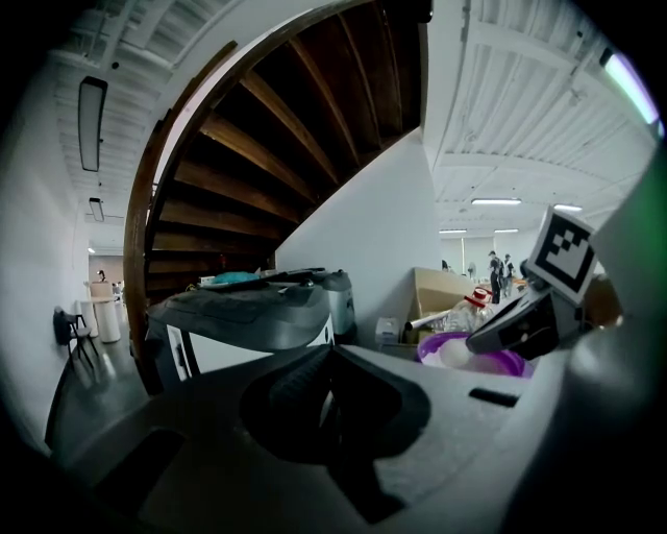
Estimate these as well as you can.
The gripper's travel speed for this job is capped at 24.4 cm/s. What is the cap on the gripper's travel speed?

24.4 cm/s

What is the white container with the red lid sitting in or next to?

The purple bin or basin

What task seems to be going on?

It isn't clear, but a gripper seems to be held near a cluttered area under a staircase, with nothing plainly grasped.

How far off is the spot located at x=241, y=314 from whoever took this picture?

I'd estimate 0.316 metres.

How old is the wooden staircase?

The photo can't show its age.

